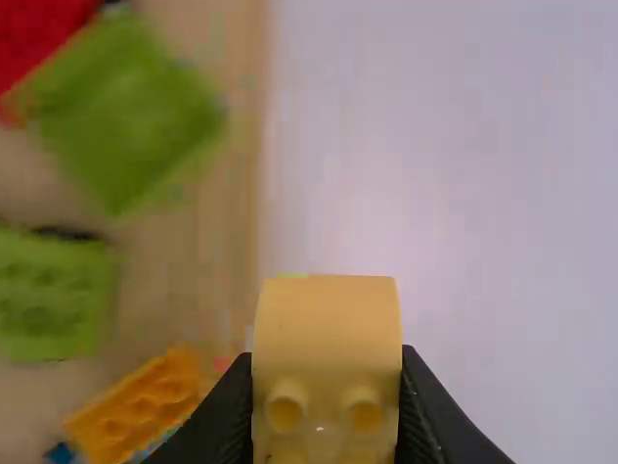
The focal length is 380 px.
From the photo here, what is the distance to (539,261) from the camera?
21.7cm

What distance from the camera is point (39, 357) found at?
17.3 centimetres

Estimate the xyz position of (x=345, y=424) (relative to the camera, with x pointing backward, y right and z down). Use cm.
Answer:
(-7.7, 0.7, 3.9)

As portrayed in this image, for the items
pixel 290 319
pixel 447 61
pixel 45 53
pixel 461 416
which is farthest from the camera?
pixel 447 61

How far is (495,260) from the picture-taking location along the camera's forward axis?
21.5 centimetres

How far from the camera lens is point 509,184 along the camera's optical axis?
21.4 centimetres

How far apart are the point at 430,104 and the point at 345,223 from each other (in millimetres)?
81

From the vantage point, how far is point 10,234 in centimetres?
17.0

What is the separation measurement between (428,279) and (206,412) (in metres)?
0.172

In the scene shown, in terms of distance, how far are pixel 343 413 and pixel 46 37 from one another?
0.196 m

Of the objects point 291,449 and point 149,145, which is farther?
point 149,145

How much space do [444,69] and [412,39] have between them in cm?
2.4

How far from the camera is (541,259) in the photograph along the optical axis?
0.712ft

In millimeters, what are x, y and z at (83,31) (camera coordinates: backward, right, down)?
(-172, -101, -89)

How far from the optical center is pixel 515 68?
212mm

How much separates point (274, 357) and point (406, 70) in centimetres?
18.3

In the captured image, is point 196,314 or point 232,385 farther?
point 196,314

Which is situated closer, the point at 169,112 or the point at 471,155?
the point at 169,112

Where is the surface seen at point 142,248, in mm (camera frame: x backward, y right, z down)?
(-199, -86, 8)

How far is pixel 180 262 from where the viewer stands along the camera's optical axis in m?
0.200

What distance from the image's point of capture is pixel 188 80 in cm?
17.8

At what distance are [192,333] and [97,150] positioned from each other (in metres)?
0.101

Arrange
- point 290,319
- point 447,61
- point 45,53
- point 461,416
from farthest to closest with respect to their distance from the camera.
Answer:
point 447,61 → point 45,53 → point 290,319 → point 461,416
